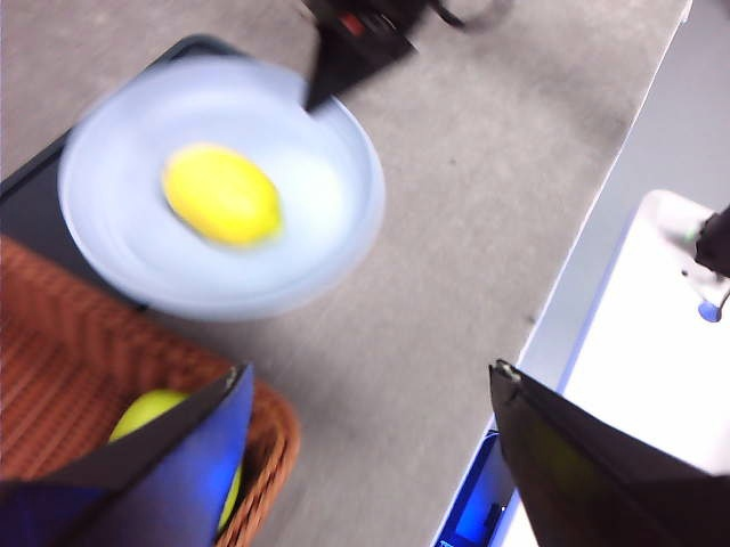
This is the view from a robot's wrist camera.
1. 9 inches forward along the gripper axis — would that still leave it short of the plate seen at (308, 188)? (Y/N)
Y
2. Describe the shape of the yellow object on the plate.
It is a rounded oval, like a lemon.
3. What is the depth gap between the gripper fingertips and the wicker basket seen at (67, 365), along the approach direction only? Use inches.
7.6 inches
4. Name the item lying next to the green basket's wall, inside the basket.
The basket is reddish-brown, not green; a yellow-green rounded item is inside.
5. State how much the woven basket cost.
The photo doesn't show the basket's price, so I can't tell.
